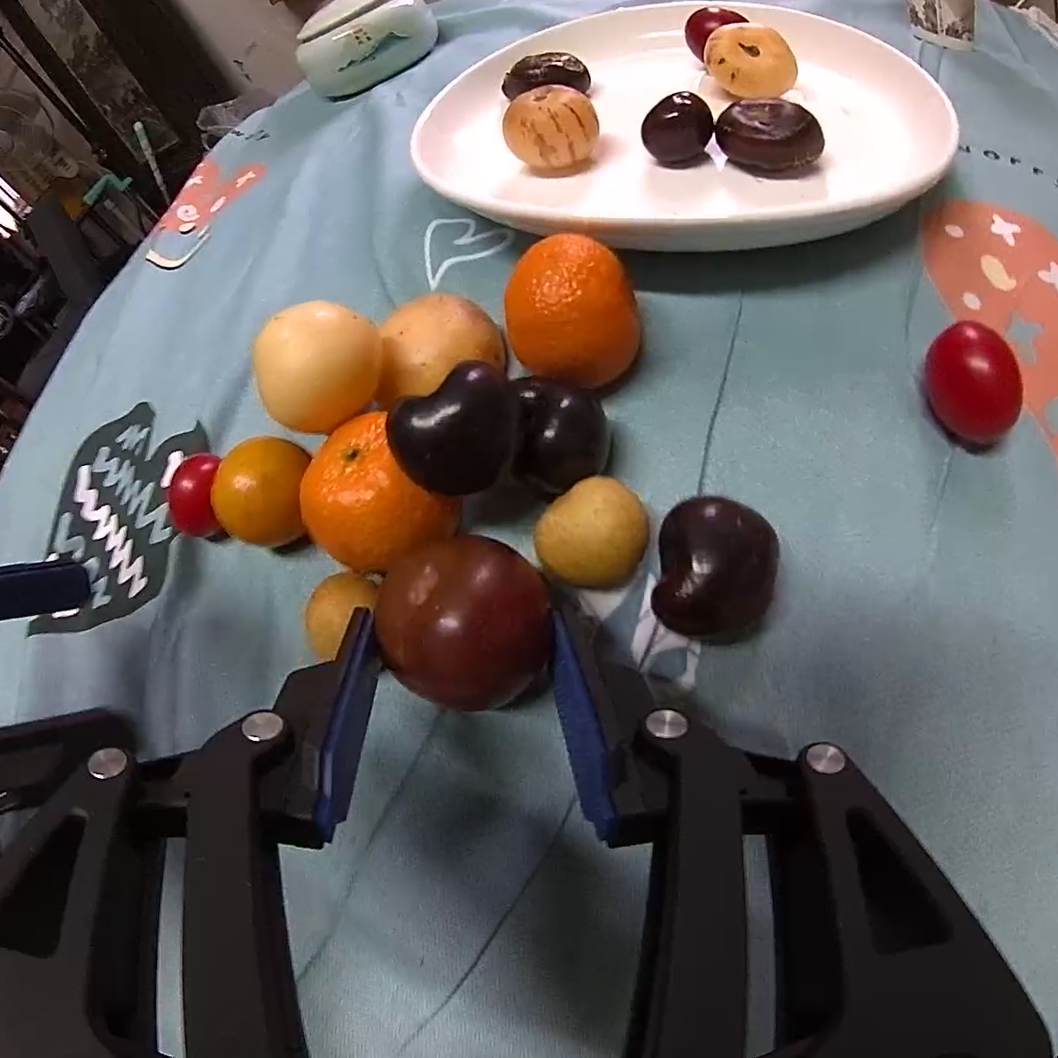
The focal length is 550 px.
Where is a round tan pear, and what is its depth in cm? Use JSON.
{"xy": [589, 540], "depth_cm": 11.9}
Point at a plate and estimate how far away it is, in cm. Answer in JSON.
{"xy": [456, 140], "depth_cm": 23.1}
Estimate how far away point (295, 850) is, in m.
0.126
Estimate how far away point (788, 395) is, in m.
0.131
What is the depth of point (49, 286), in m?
2.489
